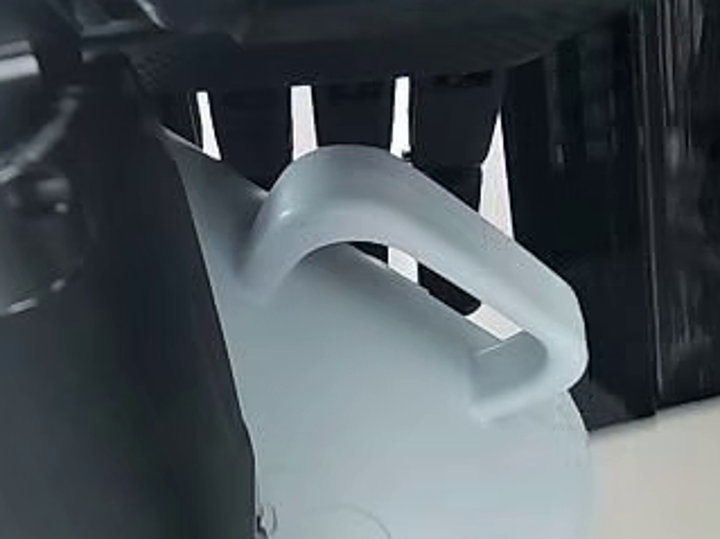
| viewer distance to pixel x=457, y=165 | 5.4in. |
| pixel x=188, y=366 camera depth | 2.6in. |
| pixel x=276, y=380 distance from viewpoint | 4.0in. |
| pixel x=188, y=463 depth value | 2.6in. |
